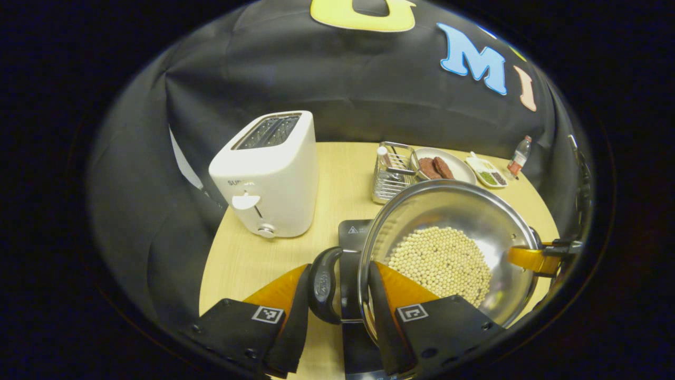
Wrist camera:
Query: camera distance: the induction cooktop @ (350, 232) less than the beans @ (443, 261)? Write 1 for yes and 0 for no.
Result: 0
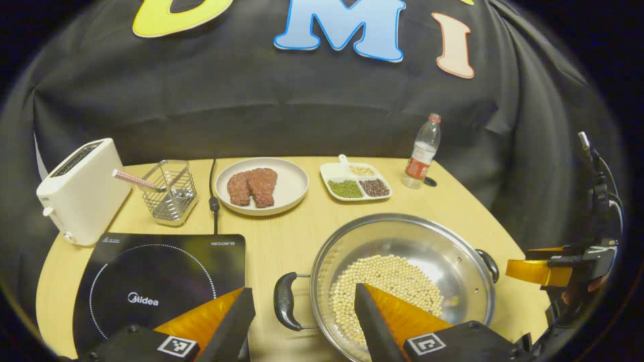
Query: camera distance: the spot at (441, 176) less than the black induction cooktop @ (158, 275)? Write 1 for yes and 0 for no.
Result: 0
